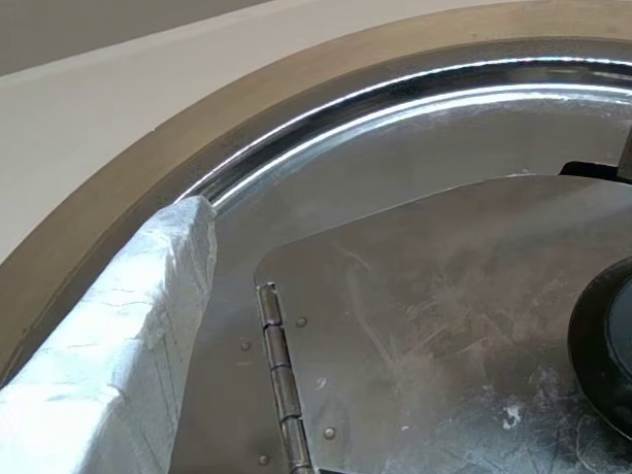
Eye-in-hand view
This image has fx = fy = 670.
What's the camera depth reading for the spot at x=155, y=410 in cm?

9.2 cm

Find which of the spot at x=542, y=227 and the spot at x=31, y=110 lies farther from the camera.

The spot at x=31, y=110

Looking at this photo, what's the depth of the spot at x=73, y=401 in cm?

8.1 cm

Estimate the distance that separates the spot at x=155, y=410 and the spot at x=251, y=335. Answer in cm.

7.5 cm

